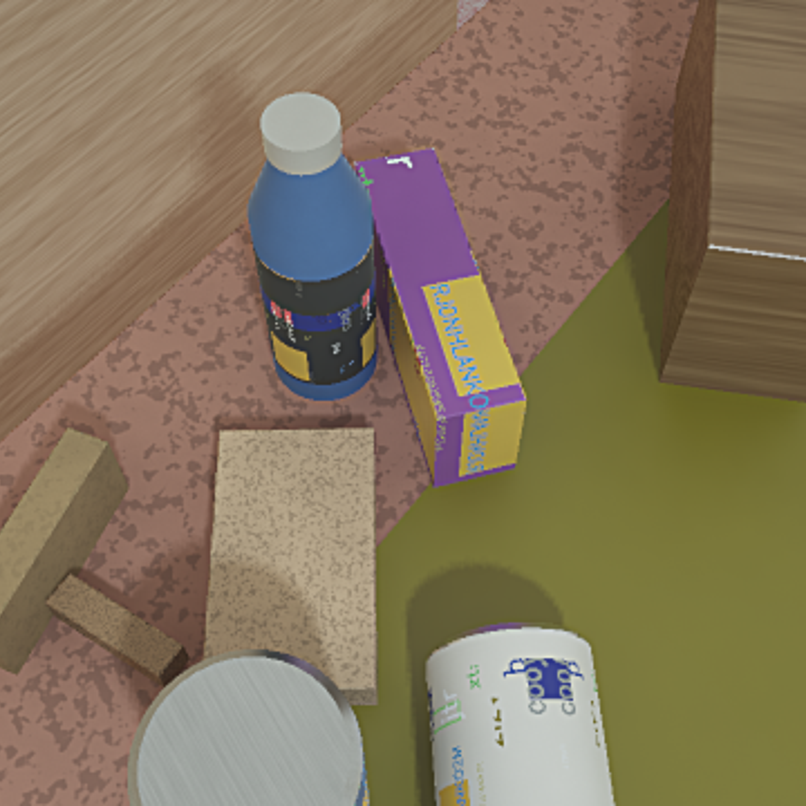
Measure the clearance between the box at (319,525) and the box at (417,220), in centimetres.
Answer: 2.1 cm.
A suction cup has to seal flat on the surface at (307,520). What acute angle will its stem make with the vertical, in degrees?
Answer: 0 deg.
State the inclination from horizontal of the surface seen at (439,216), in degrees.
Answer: 0 deg.
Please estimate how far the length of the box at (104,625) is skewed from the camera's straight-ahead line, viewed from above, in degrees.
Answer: 57 deg.
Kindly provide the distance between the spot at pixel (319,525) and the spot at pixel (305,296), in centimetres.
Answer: 9.8 cm.
